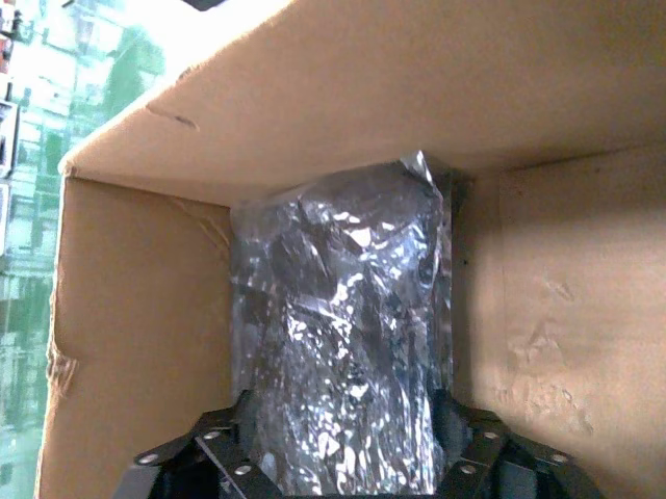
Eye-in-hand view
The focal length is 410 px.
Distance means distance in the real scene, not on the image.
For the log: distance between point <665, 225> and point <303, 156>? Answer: 15.9cm
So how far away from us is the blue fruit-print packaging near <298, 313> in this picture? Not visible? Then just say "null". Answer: null
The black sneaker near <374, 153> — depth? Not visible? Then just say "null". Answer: null
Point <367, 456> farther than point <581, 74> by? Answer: 8.4cm
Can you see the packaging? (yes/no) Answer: yes
